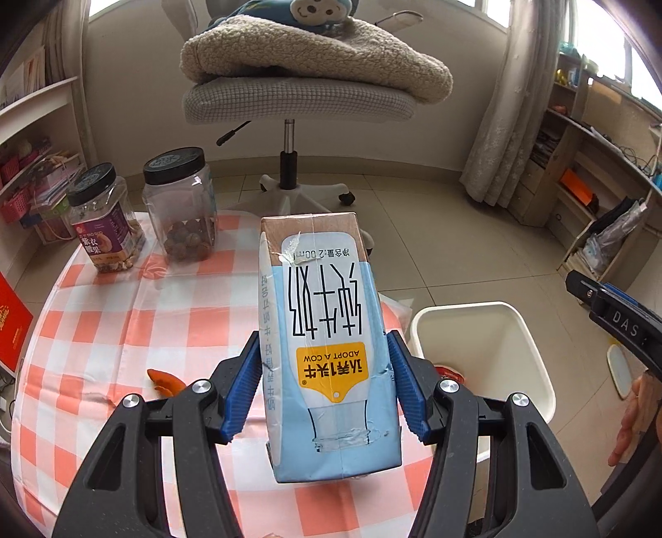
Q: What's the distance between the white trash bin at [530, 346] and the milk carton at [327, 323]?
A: The distance is about 39.8 centimeters.
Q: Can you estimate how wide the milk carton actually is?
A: Something like 5.0 centimeters.
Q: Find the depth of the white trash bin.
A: Its depth is about 30.1 centimeters.
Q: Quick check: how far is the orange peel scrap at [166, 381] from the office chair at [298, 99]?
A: About 42.2 centimeters apart.
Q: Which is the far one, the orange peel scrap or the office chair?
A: The farther one is the office chair.
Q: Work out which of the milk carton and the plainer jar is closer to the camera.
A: The milk carton is the nearer one.
